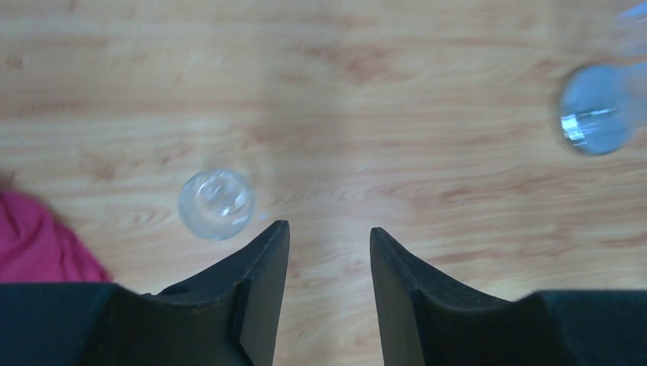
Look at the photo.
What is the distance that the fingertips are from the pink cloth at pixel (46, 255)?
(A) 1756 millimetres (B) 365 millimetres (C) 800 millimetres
(B)
